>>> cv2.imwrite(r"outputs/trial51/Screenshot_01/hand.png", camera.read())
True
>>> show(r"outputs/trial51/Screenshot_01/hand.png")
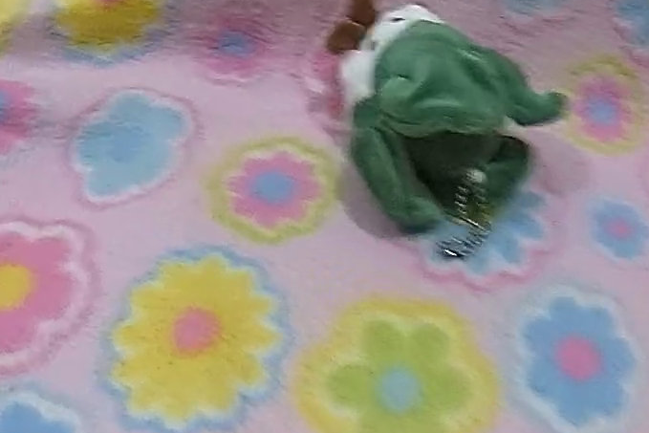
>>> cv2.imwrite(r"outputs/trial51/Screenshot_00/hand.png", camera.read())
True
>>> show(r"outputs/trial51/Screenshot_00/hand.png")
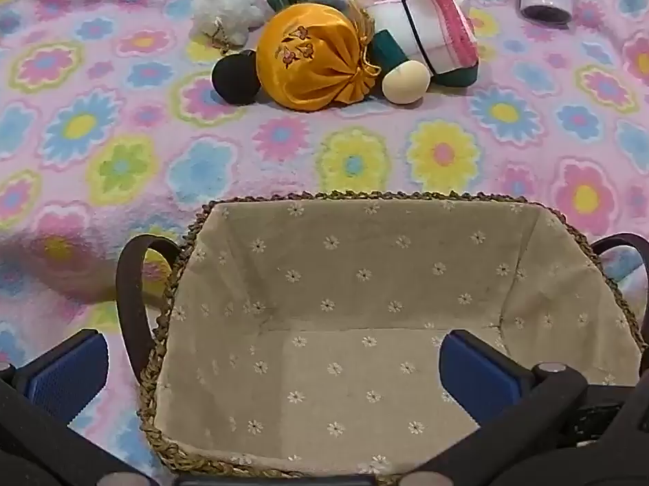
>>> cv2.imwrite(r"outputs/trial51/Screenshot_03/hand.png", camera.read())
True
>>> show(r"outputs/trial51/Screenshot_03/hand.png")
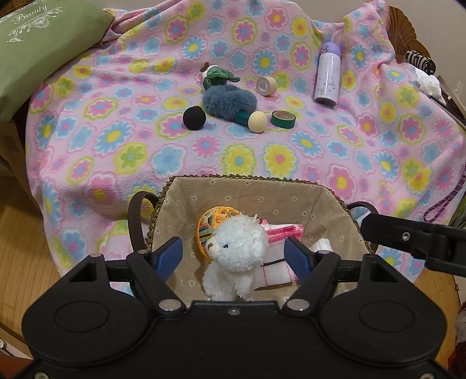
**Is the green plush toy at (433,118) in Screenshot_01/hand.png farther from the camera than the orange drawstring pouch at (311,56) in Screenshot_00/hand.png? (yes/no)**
no

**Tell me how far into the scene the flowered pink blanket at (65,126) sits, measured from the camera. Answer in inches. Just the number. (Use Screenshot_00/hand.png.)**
14.8

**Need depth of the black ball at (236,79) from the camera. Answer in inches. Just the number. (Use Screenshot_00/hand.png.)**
14.8

